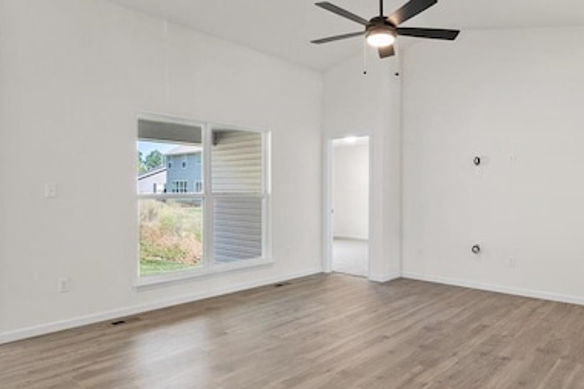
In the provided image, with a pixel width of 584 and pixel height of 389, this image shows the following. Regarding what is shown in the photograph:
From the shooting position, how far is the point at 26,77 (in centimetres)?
409

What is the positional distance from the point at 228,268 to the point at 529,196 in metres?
3.83

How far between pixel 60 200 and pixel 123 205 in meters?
0.58

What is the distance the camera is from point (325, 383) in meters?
2.93

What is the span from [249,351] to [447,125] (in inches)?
156

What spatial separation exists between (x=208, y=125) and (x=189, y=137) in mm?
264

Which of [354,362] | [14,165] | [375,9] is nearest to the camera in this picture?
[354,362]

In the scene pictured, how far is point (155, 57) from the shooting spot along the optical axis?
4.88m

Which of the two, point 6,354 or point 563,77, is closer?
point 6,354

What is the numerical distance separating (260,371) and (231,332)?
931 mm

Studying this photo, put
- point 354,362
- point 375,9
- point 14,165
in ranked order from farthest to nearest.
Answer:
point 375,9, point 14,165, point 354,362

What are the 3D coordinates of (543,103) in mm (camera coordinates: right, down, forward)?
(3032, -1092, 4870)

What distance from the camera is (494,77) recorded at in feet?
17.3

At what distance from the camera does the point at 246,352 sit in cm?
355

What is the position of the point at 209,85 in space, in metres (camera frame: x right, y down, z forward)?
(-0.94, -1.31, 5.37)

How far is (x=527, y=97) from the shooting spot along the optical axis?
4.99 m

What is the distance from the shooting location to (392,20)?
10.6ft

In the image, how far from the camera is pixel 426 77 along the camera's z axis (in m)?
5.94

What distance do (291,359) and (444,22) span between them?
13.7 feet

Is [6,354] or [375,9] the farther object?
[375,9]

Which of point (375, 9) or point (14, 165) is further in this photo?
point (375, 9)

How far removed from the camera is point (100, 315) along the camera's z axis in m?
4.50

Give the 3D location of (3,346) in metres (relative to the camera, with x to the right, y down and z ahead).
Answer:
(-2.30, 1.24, 3.89)
